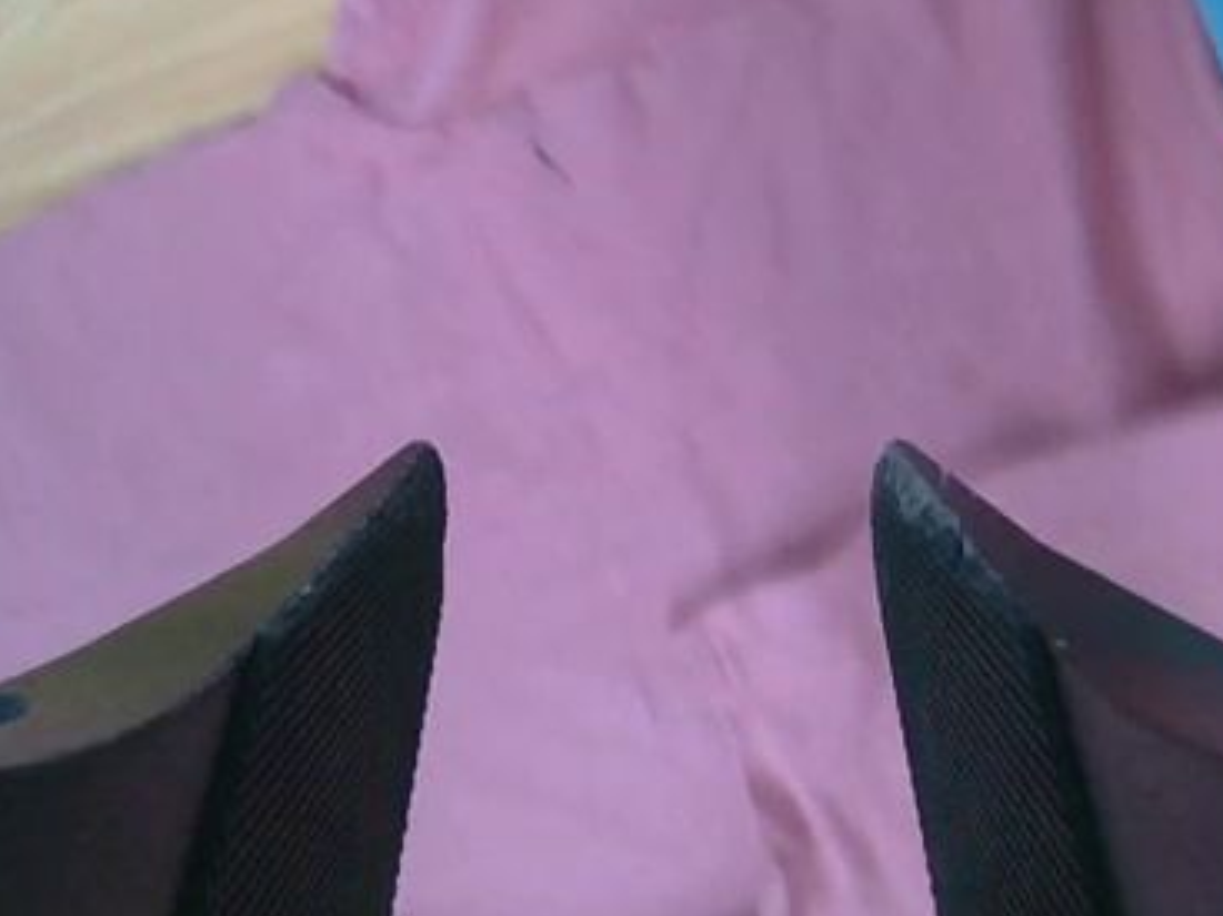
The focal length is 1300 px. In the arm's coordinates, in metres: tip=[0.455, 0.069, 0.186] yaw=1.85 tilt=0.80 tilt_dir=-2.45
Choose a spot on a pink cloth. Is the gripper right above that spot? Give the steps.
Pink cloth: pixel (774, 128)
Where the gripper would land: (938, 287)
Gap right in the image ≈ -0.040 m
Gap up in the image ≈ 0.036 m
Image right, in the arm's axes = (cos(yaw), sin(yaw)) = (cos(1.85), sin(1.85)) = (-0.276, 0.961)
Image up, in the arm's axes = (-sin(yaw), cos(yaw)) = (-0.961, -0.276)
Move = gap right × image right + gap up × image up = -0.040 × (-0.276, 0.961) + 0.036 × (-0.961, -0.276) = (-0.024, -0.048) m
Goal = tip + move = (0.455, 0.069) + (-0.024, -0.048) = (0.431, 0.021) m
Distance to move = √((-0.024)² + (-0.048)²) = 0.054 m
Lined up (within 0.02 m)? 0.054 ≥ 0.02, so no
